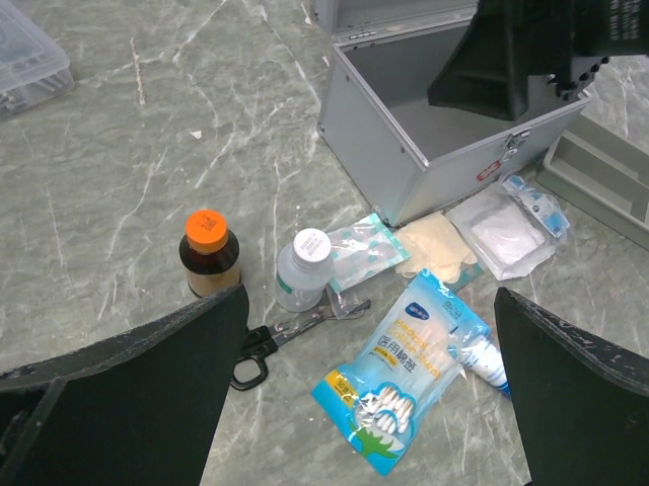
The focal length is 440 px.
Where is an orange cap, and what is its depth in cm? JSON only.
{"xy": [204, 225], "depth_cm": 31.6}
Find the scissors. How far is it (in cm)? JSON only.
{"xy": [267, 338], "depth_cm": 38.3}
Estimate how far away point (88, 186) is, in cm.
40.7
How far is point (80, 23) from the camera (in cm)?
49.3
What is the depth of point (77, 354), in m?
0.09
